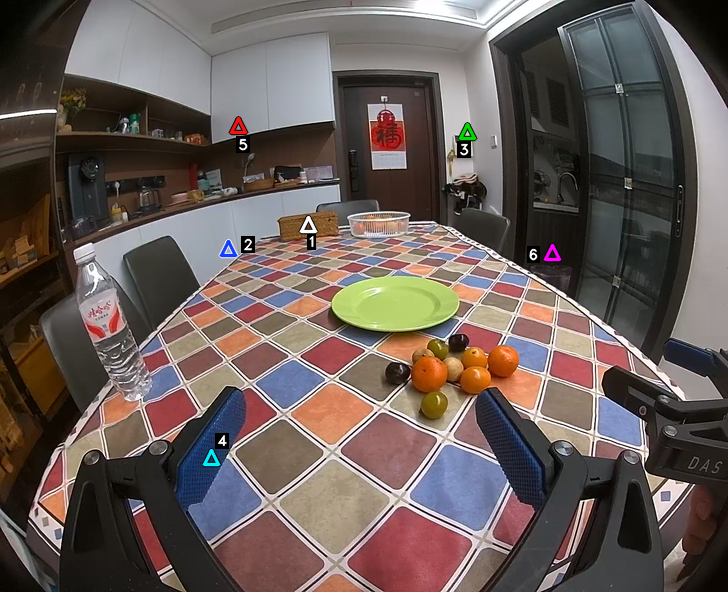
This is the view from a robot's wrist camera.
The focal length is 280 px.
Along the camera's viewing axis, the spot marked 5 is 1.69 m out.
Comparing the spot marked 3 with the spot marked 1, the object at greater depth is the spot marked 3.
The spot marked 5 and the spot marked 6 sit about 2.82 m from each other.
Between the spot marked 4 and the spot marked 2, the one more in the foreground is the spot marked 4.
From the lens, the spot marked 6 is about 2.00 m away.
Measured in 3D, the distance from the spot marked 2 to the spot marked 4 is 2.11 m.
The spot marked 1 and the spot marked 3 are 2.02 m apart.
